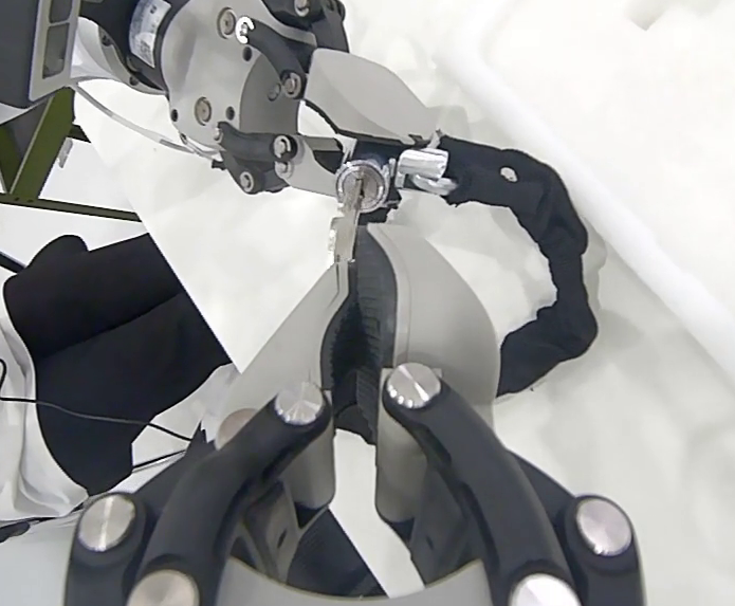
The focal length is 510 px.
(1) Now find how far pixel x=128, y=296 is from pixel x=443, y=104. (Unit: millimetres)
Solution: 651mm
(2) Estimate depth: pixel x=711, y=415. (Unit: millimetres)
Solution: 232mm
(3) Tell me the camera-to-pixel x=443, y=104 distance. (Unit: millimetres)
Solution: 304mm
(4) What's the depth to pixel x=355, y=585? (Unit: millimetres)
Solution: 717mm
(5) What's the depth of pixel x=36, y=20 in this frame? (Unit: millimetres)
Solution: 145mm
